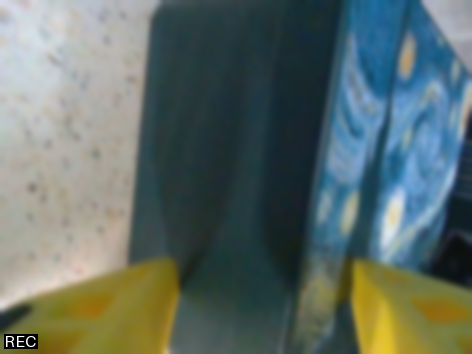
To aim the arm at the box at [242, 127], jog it 0 cm left and 5 cm up.
